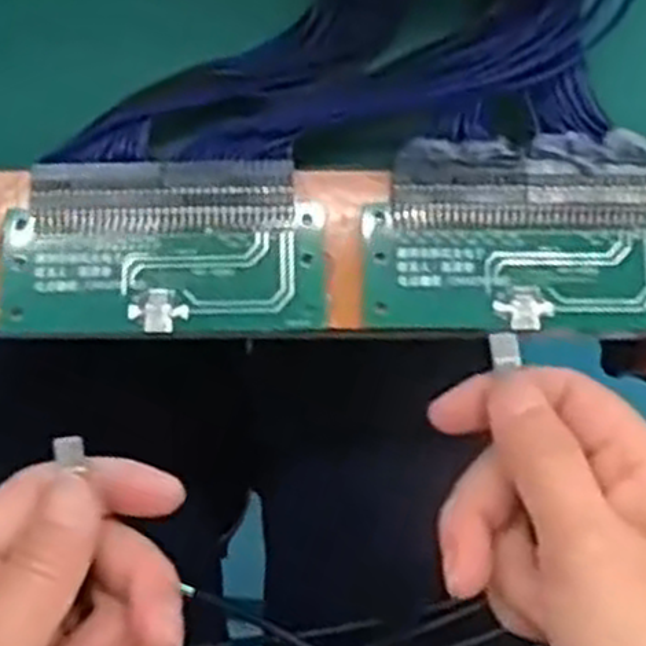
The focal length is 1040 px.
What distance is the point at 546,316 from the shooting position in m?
0.321

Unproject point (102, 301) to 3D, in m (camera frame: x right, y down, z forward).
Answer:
(-0.067, -0.006, 0.313)

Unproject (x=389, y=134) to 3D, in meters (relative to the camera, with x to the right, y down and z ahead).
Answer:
(0.021, -0.059, 0.323)

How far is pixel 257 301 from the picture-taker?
318mm

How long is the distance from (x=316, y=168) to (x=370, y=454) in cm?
18.8

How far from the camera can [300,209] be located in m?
0.319

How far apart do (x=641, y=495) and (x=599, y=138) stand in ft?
0.349

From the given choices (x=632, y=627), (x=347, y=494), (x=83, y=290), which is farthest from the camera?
(x=347, y=494)

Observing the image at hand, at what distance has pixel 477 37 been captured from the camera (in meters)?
0.321

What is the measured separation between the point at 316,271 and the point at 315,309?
0.012 m

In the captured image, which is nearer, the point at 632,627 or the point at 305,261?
the point at 632,627

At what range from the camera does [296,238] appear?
1.046 ft

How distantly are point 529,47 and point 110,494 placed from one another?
0.183 m

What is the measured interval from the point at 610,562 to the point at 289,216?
0.431 feet

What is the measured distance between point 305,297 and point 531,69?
3.90 inches

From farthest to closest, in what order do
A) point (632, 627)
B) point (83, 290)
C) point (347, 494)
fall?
point (347, 494)
point (83, 290)
point (632, 627)

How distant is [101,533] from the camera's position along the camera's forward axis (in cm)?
29.5

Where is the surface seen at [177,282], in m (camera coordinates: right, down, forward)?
(-0.044, -0.012, 0.316)

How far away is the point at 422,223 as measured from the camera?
0.319m

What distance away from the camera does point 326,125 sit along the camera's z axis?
32.4 cm

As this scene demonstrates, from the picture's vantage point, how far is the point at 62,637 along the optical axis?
0.297 meters

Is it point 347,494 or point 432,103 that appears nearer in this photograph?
point 432,103
